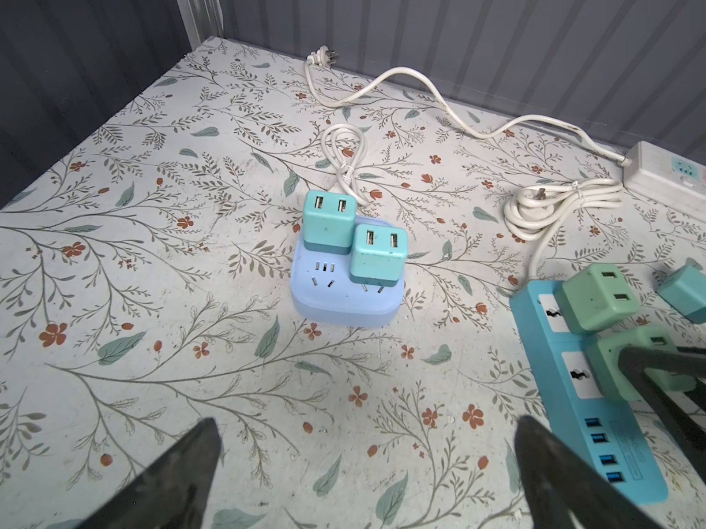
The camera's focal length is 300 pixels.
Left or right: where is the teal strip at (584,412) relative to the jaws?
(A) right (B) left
A

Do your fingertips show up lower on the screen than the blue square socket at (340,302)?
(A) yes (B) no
A

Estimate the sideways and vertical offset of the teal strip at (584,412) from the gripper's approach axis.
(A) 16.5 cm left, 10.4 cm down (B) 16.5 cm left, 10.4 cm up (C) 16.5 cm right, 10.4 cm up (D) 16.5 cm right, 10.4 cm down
D

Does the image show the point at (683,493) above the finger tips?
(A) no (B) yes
A

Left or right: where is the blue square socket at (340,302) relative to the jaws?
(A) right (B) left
B

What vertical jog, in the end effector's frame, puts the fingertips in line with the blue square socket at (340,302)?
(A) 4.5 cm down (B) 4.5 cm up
A

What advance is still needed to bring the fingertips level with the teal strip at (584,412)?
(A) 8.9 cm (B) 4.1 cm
A

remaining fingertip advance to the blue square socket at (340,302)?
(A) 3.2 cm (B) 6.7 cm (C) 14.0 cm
C

